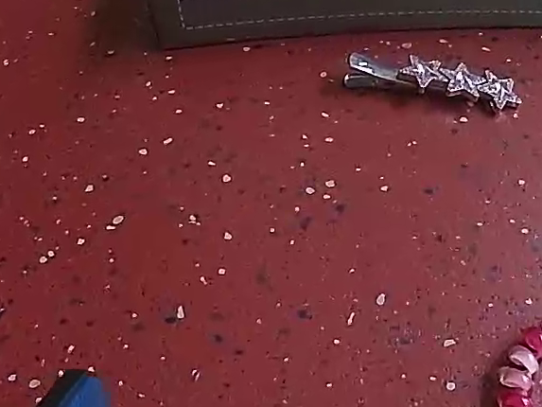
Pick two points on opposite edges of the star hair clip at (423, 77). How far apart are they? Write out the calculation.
Actual size ~ 6.1 cm
Endpoints: (349, 66), (517, 93)
Size in pixels = sqrt((517 - 349)**2 + (93 - 66)**2) = 170 px
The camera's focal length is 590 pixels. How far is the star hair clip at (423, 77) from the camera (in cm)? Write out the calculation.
Depth = focal length * actual size / size in pixels = 590 * 6.1 / 170 = 21.2 cm
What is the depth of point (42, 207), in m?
0.176
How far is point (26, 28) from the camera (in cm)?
23.6
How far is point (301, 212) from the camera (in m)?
0.175
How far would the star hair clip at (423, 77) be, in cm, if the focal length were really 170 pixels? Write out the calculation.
Depth = focal length * actual size / size in pixels = 170 * 6.1 / 170 = 6.1 cm
